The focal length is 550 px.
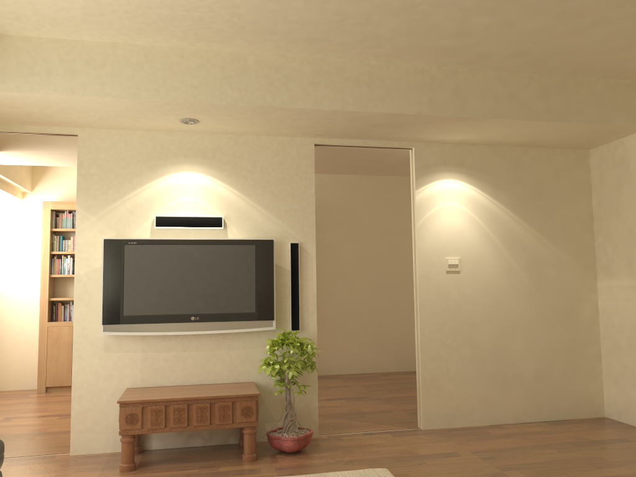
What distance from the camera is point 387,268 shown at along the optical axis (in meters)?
8.35

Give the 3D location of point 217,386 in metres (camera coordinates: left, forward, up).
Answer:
(0.81, 4.41, -1.18)

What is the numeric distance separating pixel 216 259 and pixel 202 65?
153 cm

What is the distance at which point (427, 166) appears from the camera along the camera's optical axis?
512cm

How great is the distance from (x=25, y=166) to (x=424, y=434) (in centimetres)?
589

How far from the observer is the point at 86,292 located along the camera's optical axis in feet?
14.5

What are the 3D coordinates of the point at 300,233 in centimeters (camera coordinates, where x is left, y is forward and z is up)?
(15, 481, 5)

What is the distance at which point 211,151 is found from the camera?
4710 mm

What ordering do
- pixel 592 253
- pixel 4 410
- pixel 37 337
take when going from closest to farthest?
pixel 592 253 < pixel 4 410 < pixel 37 337

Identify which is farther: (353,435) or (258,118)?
(353,435)

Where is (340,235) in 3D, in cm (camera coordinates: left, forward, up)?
(-33, 824, 4)

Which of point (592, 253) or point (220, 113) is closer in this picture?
point (220, 113)

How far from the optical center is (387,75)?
4.26 m

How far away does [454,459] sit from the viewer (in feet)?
13.2

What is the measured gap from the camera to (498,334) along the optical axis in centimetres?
511

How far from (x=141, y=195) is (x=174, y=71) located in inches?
44.8

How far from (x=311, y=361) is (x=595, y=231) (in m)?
3.14

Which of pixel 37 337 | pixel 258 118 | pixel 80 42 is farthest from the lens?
pixel 37 337

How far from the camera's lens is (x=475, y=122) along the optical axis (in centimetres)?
450

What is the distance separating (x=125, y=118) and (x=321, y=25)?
5.65 feet

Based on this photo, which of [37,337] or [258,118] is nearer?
[258,118]

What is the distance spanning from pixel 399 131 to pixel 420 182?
1.89 feet

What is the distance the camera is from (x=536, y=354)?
17.0ft
